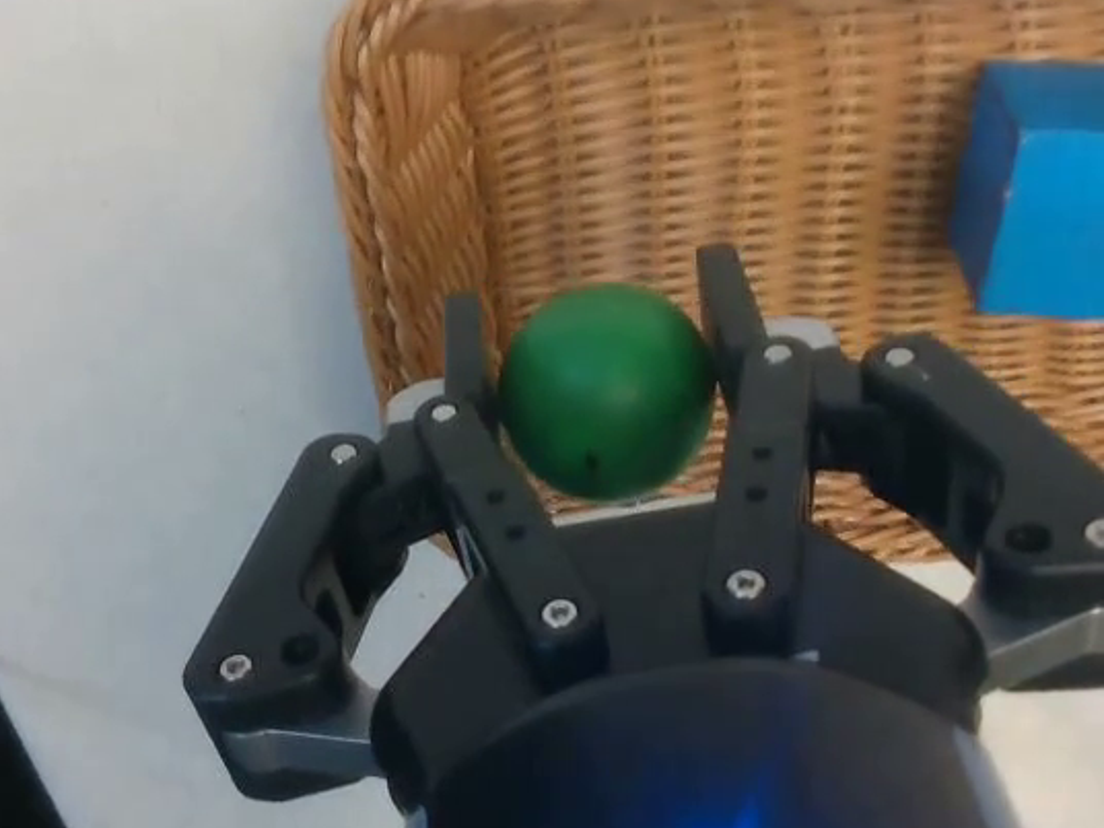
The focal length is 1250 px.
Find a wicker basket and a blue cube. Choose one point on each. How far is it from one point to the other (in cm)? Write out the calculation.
Wicker basket: pixel (402, 235), depth ≈ 33.9 cm
Blue cube: pixel (1035, 190), depth ≈ 30.5 cm
Difference in the image plane ≈ 15.4 cm
Depth difference = 33.9 - 30.5 = 3.4 cm
Distance = sqrt(difference in the image plane^2 + depth difference^2) = sqrt(15.4^2 + 3.4^2) = 15.8 cm
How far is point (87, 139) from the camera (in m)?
0.40
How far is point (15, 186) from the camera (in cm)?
41.0
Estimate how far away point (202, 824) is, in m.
0.63
